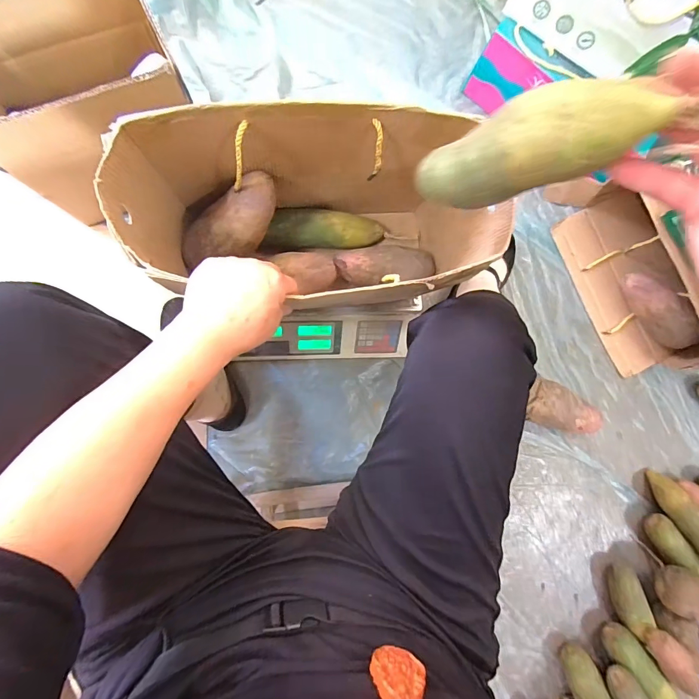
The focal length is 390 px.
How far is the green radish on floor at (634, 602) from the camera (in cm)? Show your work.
Edges: (613, 563), (644, 642)
Actual span ~ 15.4 cm
Span in pixels = sqrt((644 - 613)**2 + (642 - 563)**2) = 85 px
Distance = focal length * actual span / span in pixels = 390 * 15.4 / 85 = 70.7 cm
